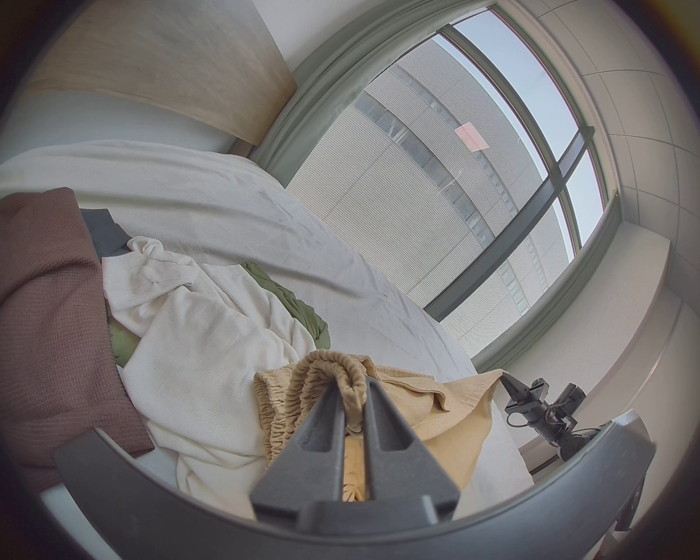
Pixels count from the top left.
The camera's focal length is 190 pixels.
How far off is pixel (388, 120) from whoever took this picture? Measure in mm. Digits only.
902

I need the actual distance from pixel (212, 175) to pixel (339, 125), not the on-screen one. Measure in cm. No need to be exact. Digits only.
85

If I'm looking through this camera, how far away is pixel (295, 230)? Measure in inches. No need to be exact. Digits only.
22

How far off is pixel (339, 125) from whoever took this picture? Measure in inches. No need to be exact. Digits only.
36

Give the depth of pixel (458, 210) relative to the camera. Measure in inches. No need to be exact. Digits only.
45

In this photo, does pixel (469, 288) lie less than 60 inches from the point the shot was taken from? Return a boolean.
true

